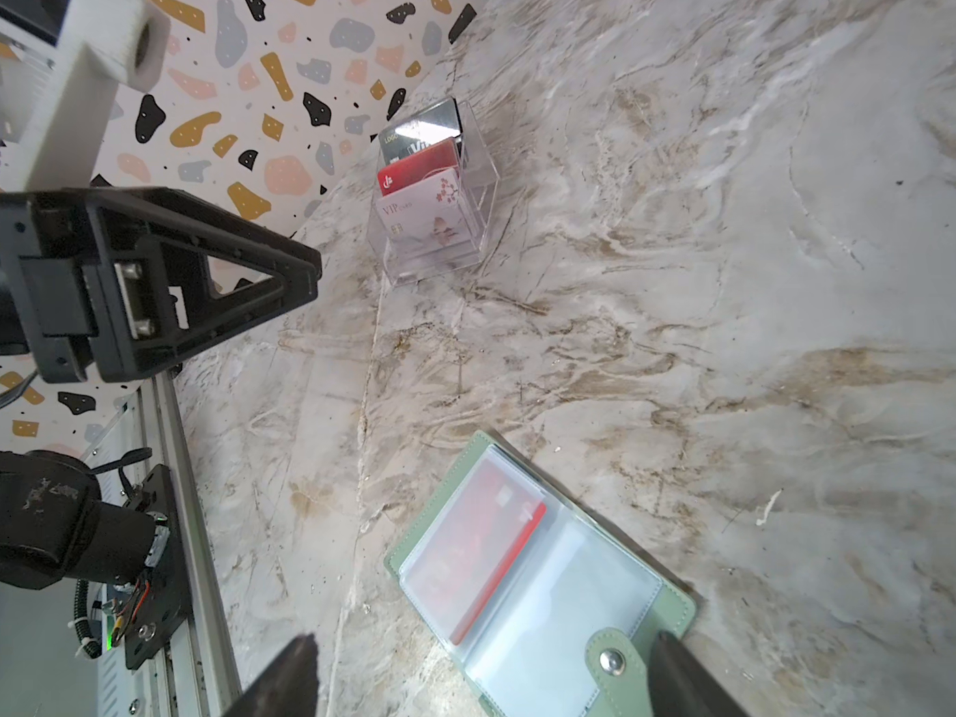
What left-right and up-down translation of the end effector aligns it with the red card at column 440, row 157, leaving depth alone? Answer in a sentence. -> You'd go 3.1 centimetres left and 8.1 centimetres up.
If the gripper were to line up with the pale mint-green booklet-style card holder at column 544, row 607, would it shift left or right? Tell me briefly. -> Right, as far as I can tell.
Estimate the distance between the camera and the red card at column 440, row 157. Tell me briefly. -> Around 39.2 centimetres.
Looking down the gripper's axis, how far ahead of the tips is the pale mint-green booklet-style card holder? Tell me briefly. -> 10.0 centimetres or so.
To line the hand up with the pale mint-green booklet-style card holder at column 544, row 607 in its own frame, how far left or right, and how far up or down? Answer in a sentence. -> Shift 3.3 centimetres right and 10.6 centimetres down.
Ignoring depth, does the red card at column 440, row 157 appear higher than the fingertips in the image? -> Yes.
